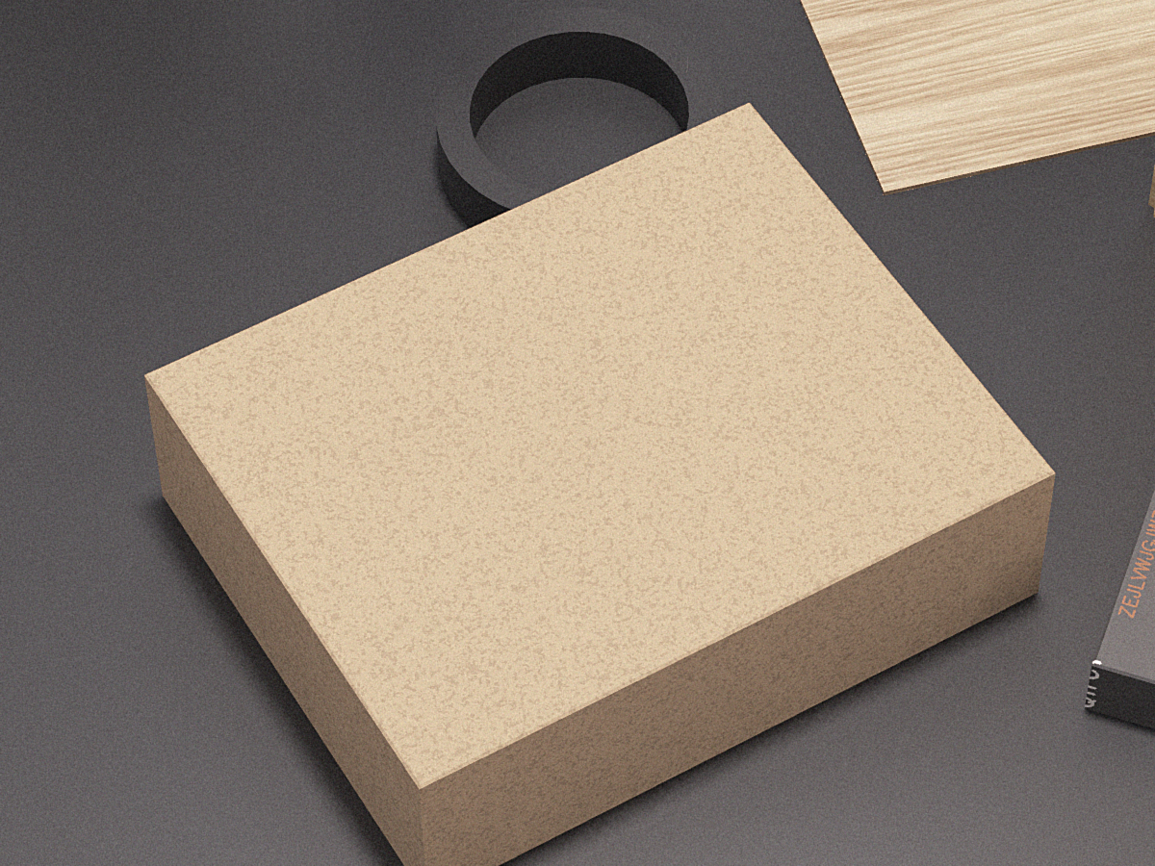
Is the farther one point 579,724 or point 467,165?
point 467,165

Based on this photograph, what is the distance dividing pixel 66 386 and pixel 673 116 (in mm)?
237

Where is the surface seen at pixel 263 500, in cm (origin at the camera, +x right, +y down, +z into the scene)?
(-9.7, 2.1, 123.2)

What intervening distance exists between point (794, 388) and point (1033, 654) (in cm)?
11.6

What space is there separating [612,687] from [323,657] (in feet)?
0.292

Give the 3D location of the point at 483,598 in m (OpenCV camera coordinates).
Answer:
(-0.028, 0.050, 1.209)

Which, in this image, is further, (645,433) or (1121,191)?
(1121,191)

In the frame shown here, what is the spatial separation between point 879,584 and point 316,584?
17.2 cm

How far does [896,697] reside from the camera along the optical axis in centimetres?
126.4

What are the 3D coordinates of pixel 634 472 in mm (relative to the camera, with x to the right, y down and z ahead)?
(18, 12, 1237)

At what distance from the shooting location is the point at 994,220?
138.3 centimetres

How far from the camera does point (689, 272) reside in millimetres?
1285

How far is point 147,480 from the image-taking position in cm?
131.8

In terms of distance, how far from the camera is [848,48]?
1430mm

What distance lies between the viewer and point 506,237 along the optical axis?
1295 mm

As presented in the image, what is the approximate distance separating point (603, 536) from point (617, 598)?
2.4 cm

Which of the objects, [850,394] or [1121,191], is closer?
[850,394]

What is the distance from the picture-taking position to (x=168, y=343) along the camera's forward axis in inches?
53.27

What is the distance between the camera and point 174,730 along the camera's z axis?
1.259 metres

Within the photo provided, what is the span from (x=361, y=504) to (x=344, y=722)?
6.7cm

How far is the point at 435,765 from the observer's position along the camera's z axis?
117.3 centimetres
